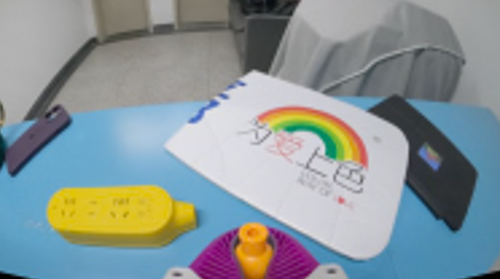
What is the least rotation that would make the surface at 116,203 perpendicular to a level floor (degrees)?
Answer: 89
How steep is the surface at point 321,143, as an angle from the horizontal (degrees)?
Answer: 4
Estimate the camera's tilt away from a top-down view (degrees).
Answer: 45
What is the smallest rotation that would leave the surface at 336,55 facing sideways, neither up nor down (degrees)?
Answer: 2
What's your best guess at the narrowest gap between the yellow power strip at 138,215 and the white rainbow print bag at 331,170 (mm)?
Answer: 47
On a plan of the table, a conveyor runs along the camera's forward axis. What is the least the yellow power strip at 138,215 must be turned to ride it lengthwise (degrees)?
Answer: 77
